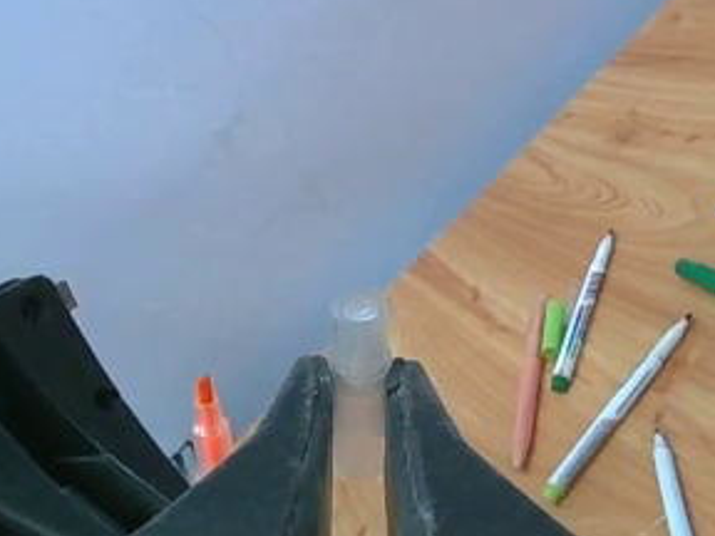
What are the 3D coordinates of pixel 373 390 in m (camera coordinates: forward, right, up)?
(0.135, 0.002, -0.017)

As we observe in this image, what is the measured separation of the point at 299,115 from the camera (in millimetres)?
819

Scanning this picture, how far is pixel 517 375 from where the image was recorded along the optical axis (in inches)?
24.55

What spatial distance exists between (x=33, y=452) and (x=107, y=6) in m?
0.558

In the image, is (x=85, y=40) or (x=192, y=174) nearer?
(x=85, y=40)

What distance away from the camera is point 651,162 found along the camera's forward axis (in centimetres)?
68.4

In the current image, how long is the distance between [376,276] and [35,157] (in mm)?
311

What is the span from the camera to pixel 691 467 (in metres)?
0.479

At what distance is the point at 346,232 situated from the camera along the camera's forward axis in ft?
2.826

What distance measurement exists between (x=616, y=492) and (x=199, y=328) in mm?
440

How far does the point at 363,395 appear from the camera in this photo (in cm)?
13.4

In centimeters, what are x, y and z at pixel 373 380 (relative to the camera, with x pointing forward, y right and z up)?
(13.5, 0.2, -1.6)

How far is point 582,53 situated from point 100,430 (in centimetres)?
73.7

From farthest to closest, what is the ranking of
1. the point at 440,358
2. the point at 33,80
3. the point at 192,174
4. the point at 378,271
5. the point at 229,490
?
1. the point at 378,271
2. the point at 192,174
3. the point at 33,80
4. the point at 440,358
5. the point at 229,490

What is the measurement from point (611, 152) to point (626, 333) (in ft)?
0.659

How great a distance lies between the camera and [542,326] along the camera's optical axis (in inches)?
24.86

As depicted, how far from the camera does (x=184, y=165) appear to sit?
2.618 ft

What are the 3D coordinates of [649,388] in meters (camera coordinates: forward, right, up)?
(0.535, 0.162, -0.067)

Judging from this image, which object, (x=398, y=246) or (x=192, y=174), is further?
(x=398, y=246)

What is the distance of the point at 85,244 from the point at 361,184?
24.0 cm

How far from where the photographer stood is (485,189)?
2.721 ft

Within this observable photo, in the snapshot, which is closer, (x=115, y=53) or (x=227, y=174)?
(x=115, y=53)

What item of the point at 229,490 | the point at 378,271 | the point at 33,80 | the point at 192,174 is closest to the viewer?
the point at 229,490
